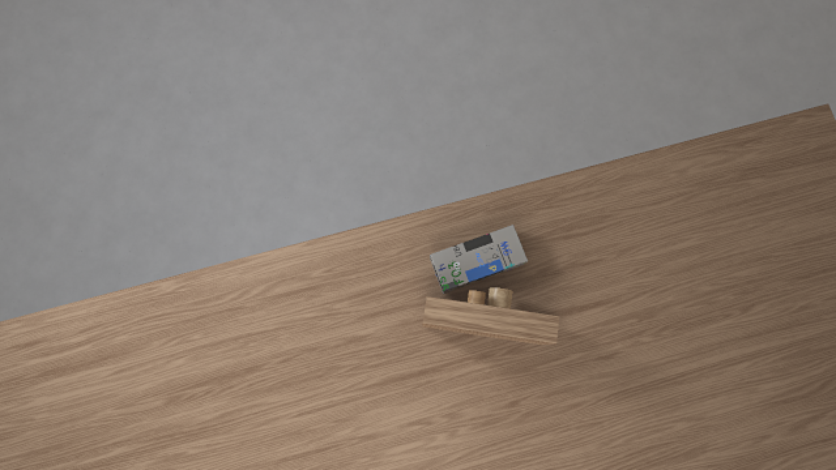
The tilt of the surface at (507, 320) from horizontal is 0°.
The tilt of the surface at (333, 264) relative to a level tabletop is 0°.
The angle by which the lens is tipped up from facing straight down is 11°.
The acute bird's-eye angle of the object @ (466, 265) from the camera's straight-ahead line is 71°.
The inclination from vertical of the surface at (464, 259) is 90°.
